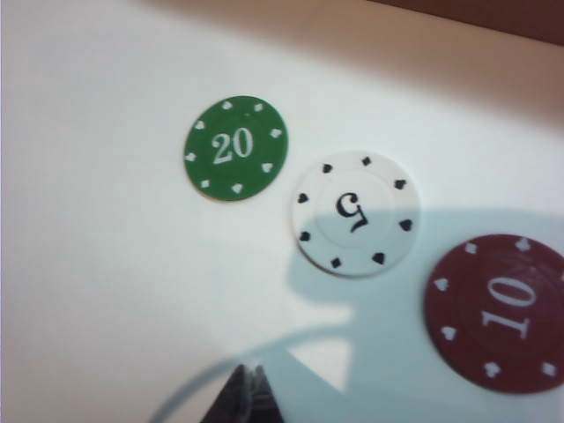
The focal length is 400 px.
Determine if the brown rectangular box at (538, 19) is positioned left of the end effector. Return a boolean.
False
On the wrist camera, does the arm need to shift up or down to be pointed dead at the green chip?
Up
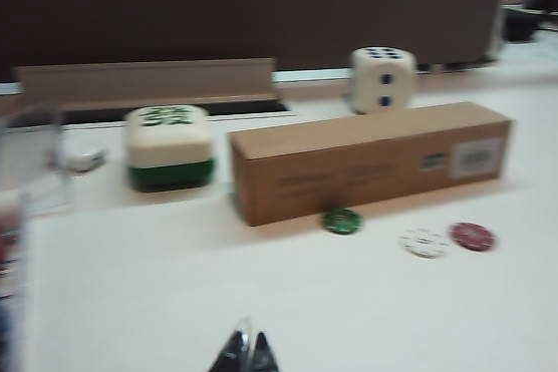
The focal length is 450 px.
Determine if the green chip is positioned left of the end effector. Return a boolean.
False
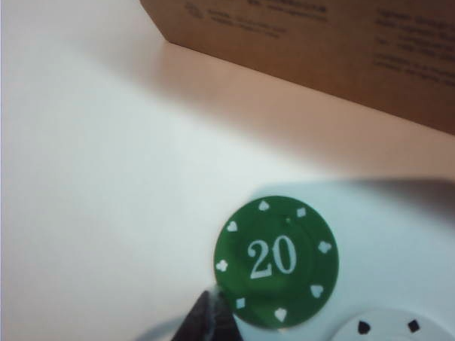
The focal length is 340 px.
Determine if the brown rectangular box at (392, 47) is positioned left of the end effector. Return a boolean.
False
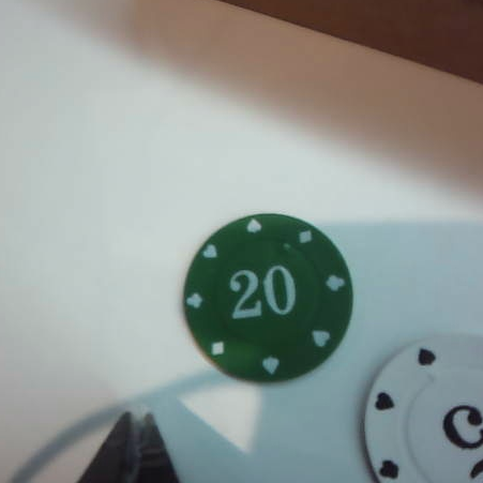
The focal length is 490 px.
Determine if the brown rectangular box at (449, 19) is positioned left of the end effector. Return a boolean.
False
